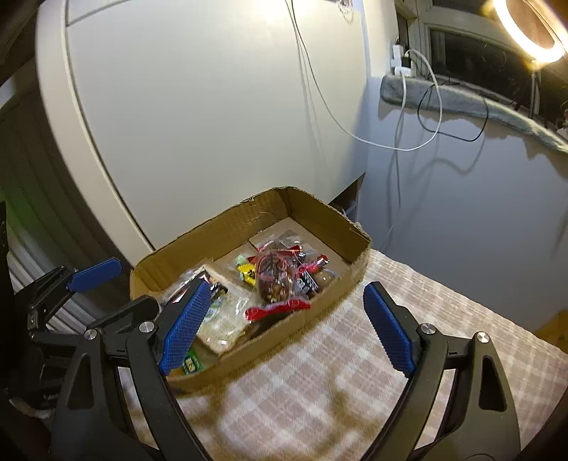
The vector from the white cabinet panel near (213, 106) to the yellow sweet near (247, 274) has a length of 0.22 meters.
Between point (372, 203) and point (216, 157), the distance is 0.59 meters.
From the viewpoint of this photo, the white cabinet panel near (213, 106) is 0.26 meters away.
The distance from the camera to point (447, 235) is 0.55 meters.
